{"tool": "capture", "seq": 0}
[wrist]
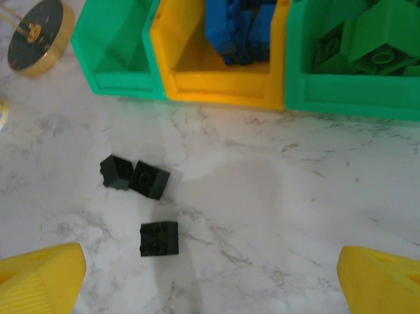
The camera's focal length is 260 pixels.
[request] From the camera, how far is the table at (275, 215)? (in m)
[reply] 0.220 metres
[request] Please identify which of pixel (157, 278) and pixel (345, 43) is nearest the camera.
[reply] Pixel (345, 43)
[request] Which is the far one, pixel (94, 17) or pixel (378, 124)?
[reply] Pixel (94, 17)
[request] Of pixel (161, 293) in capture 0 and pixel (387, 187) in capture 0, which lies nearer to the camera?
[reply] Pixel (387, 187) in capture 0
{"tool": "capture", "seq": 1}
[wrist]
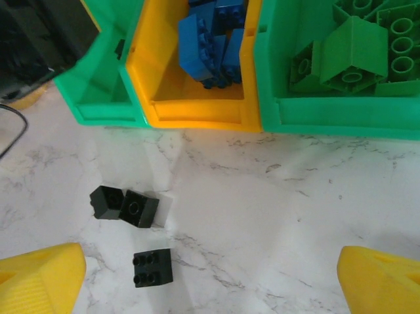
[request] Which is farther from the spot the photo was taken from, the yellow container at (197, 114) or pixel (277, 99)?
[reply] The yellow container at (197, 114)
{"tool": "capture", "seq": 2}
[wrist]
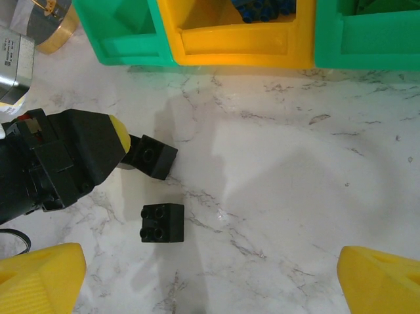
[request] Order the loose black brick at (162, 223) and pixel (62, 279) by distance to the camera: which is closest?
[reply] Pixel (62, 279)
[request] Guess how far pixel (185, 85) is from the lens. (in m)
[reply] 0.260 metres
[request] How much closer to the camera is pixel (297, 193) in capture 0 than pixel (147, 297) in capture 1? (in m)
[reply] 0.040 metres
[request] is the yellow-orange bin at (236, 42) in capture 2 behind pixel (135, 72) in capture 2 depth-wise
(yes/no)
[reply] No
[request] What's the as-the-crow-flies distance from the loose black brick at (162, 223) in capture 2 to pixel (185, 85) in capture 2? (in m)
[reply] 0.137 metres
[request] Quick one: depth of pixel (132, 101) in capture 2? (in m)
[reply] 0.298 metres
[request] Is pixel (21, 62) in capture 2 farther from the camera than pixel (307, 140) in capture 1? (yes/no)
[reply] No
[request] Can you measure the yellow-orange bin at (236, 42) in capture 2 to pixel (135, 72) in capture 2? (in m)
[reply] 0.163 metres
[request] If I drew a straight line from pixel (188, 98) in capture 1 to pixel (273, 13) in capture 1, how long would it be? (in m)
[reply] 0.133 metres
